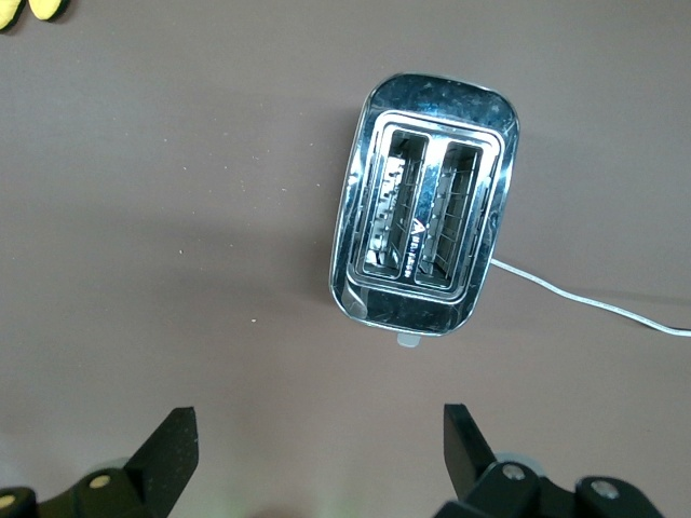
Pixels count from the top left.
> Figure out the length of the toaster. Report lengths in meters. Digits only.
0.242
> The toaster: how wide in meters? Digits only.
0.155
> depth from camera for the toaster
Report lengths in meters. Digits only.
0.399
